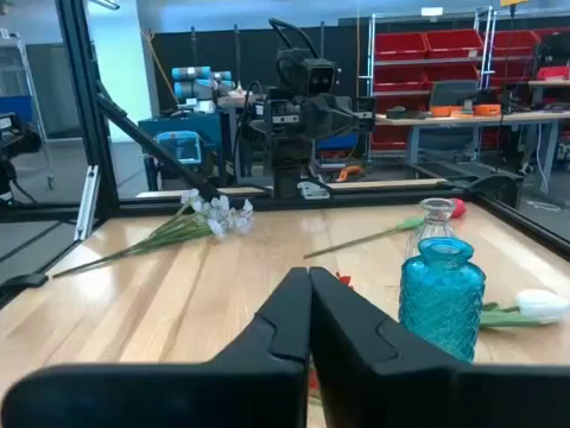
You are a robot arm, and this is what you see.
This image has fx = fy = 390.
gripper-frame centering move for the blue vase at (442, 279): 10 cm to the right, 7 cm down.
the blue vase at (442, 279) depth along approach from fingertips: 12 cm.
